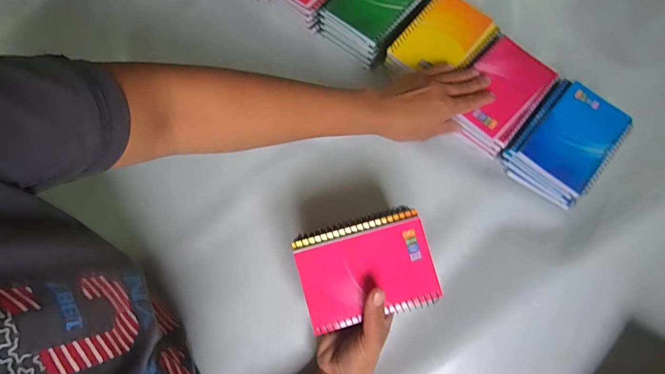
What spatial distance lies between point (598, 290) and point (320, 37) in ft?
1.55

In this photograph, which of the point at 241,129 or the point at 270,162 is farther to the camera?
the point at 270,162

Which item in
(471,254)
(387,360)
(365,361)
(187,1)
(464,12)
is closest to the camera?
(365,361)

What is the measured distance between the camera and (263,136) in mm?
358

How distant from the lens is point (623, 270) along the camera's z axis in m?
0.43

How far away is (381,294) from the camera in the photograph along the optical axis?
0.35m

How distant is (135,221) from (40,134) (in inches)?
9.43

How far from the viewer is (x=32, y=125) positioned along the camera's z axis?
202 millimetres

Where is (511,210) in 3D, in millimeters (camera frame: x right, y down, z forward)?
(218, 29, 464)

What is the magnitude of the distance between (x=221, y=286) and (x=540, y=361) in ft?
1.17

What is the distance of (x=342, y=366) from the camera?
1.191ft

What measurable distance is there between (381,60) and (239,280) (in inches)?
13.53

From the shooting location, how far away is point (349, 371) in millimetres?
360

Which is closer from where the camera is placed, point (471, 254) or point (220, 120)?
point (220, 120)

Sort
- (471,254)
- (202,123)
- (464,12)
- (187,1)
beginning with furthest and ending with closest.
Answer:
1. (187,1)
2. (464,12)
3. (471,254)
4. (202,123)

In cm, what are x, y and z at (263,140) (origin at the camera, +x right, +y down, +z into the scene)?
(-6.5, -4.5, 36.1)

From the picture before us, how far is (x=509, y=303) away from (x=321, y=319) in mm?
217

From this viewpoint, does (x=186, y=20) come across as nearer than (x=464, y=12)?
No

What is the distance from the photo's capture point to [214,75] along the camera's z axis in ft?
1.03

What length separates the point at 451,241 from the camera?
453 mm

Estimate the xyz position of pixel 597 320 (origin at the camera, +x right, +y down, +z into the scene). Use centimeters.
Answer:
(28.9, 14.7, 41.6)

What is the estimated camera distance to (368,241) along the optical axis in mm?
375

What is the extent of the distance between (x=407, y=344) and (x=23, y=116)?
15.03 inches
